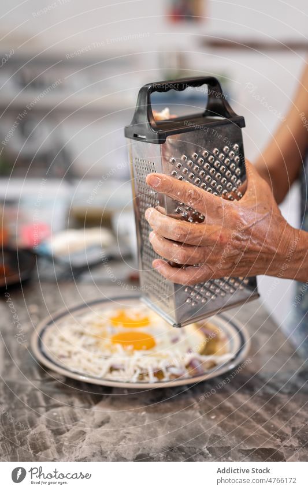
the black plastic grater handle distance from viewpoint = 65.5 centimetres.
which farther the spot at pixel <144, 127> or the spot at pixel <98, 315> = The spot at pixel <98, 315>.
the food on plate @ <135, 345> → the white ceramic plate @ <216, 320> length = 13.1 centimetres.
